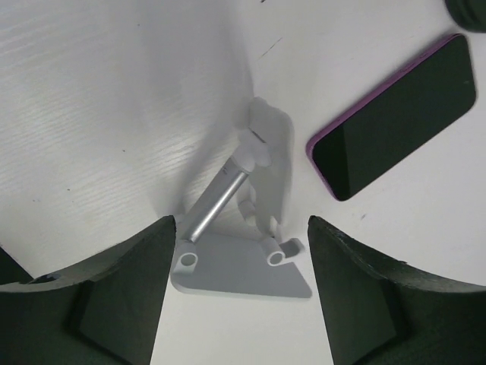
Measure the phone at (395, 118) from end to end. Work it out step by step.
Physical span ≈ 14.3 cm
Opposite edges: (320, 174), (471, 63)
Span in the image = √((471 − 320)² + (174 − 63)²) = 187 px
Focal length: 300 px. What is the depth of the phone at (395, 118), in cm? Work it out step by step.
Distance from the camera = focal length × physical span / span in the image = 300 × 14.3 / 187 = 22.9 cm
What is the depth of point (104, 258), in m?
0.09
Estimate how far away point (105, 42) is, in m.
0.16
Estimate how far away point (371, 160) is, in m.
0.24
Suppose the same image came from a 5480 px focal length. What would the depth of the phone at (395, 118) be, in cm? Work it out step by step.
Distance from the camera = focal length × physical span / span in the image = 5480 × 14.3 / 187 = 419.1 cm
